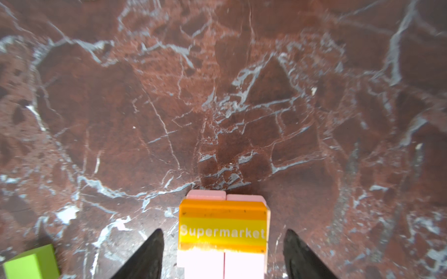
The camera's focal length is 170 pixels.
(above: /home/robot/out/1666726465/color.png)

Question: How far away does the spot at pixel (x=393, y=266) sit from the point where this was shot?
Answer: Depth: 5.9 inches.

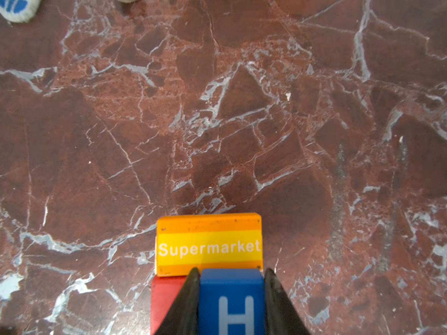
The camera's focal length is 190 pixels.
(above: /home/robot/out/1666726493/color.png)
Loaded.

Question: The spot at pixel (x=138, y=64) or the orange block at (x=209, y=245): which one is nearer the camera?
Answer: Looks like the orange block at (x=209, y=245).

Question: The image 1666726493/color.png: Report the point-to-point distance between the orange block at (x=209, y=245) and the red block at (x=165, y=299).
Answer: Straight line: 1.3 inches.

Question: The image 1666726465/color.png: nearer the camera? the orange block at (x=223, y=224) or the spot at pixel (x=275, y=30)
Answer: The orange block at (x=223, y=224) is closer to the camera.

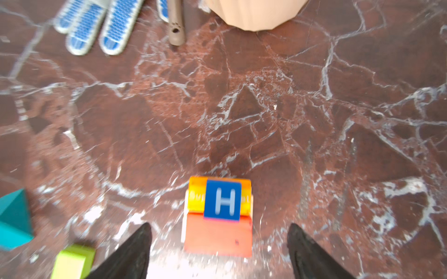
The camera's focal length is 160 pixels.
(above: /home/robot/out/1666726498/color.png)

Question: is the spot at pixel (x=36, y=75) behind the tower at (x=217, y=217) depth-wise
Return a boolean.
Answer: true

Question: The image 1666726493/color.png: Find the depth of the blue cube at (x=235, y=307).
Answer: I'd estimate 3.3 inches.

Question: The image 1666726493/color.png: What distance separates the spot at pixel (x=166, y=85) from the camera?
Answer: The camera is 6.2 inches from the spot at pixel (x=166, y=85).

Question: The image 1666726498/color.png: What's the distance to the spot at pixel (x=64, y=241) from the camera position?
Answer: It's about 7.2 inches away.

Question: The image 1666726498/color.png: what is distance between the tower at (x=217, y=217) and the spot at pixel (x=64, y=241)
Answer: approx 7.6 inches

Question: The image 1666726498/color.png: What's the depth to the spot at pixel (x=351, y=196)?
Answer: About 7.4 inches from the camera.

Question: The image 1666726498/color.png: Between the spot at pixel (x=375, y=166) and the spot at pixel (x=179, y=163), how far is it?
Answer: About 9.4 inches.

